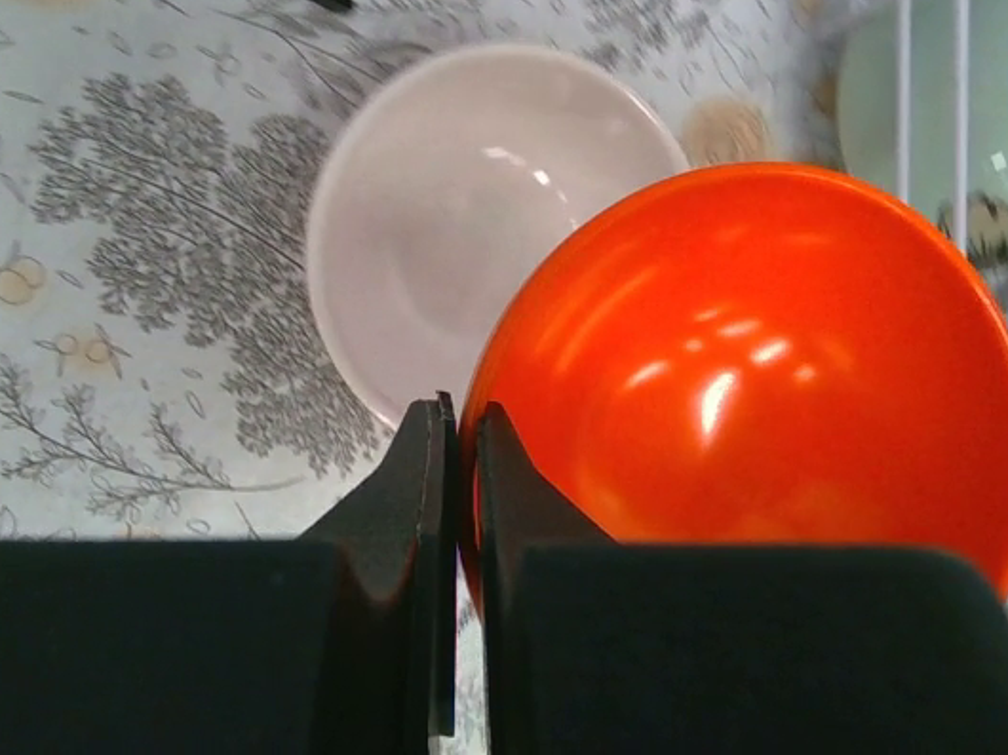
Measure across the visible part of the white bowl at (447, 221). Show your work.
Physical span: about 10.8 cm
Edge pixels: (324, 344), (594, 65)
Span in pixels = sqrt((594 - 324)^2 + (344 - 65)^2) = 388 px
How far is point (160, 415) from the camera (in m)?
0.253
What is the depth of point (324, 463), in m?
0.268
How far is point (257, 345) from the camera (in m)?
0.261
